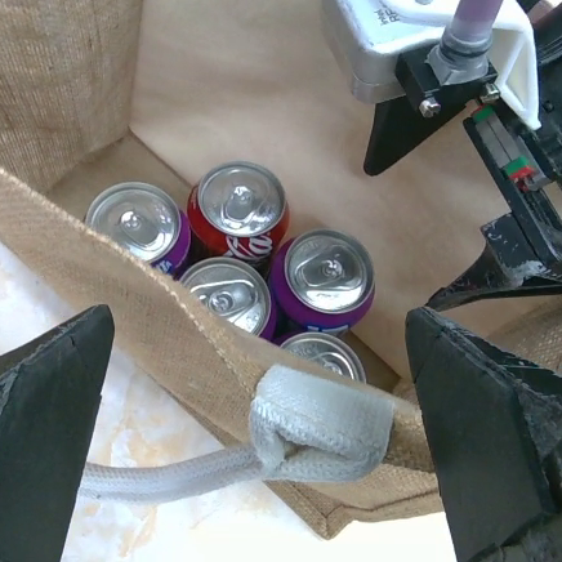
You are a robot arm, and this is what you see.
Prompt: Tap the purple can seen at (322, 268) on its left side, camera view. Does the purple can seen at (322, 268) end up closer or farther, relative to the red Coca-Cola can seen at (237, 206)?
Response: farther

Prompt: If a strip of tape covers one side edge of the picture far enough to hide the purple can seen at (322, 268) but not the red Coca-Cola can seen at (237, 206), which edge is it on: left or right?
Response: right

